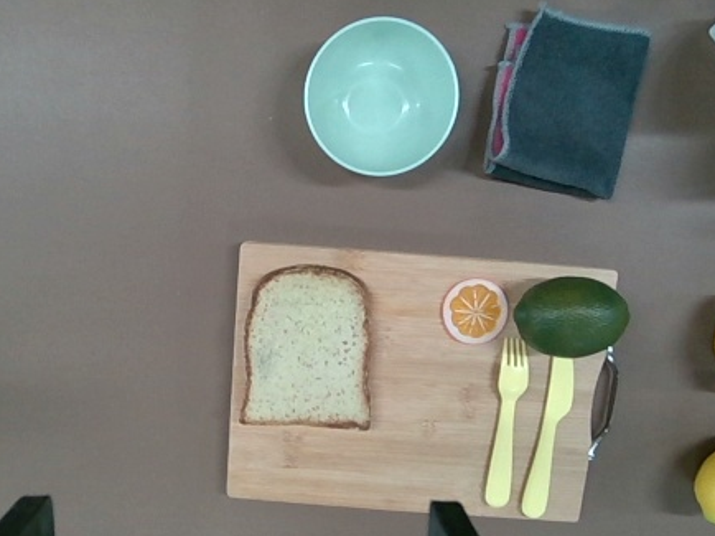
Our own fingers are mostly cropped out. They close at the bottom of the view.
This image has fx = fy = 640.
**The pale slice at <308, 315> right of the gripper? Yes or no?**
yes

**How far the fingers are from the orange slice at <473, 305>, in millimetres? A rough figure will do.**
roughly 427 millimeters

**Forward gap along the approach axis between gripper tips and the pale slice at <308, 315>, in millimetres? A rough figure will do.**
roughly 387 millimeters

